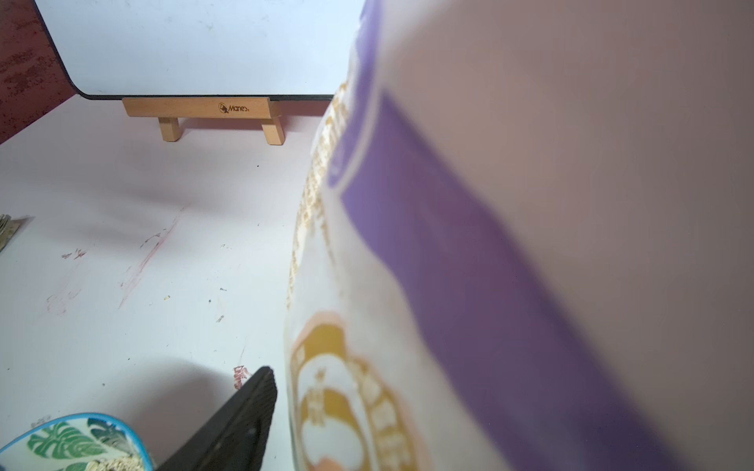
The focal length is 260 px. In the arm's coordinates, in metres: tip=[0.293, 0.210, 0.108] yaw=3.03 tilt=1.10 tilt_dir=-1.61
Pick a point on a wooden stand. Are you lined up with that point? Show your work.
Wooden stand: pixel (196, 108)
Going straight down, the gripper lands at: (392, 408)
Gap right in the image ~ -0.211 m
Gap up in the image ~ 0.266 m
Image right, in the arm's axes = (cos(yaw), sin(yaw)) = (cos(3.03), sin(3.03)) = (-0.994, 0.111)
Image up, in the arm's axes = (-sin(yaw), cos(yaw)) = (-0.111, -0.994)
Move = gap right * image right + gap up * image up = -0.211 * (-0.994, 0.111) + 0.266 * (-0.111, -0.994) = (0.180, -0.288) m
New position = tip + move = (0.293, 0.210) + (0.180, -0.288) = (0.473, -0.078) m
Length of the move = sqrt(0.180**2 + (-0.288)**2) = 0.340 m
Lined up (within 0.02 m)? 0.340 >= 0.02, so no
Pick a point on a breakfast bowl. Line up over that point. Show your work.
Breakfast bowl: pixel (74, 443)
Going straight down, the gripper lands at: (392, 408)
Gap right in the image ~ -0.168 m
Gap up in the image ~ -0.019 m
Image right, in the arm's axes = (cos(yaw), sin(yaw)) = (cos(3.03), sin(3.03)) = (-0.994, 0.111)
Image up, in the arm's axes = (-sin(yaw), cos(yaw)) = (-0.111, -0.994)
Move = gap right * image right + gap up * image up = -0.168 * (-0.994, 0.111) + (-0.019) * (-0.111, -0.994) = (0.169, 0.000) m
New position = tip + move = (0.293, 0.210) + (0.169, 0.000) = (0.462, 0.210) m
Length of the move = sqrt(0.169**2 + 0.000**2) = 0.169 m
Lined up already (within 0.02 m)? 0.169 >= 0.02, so no
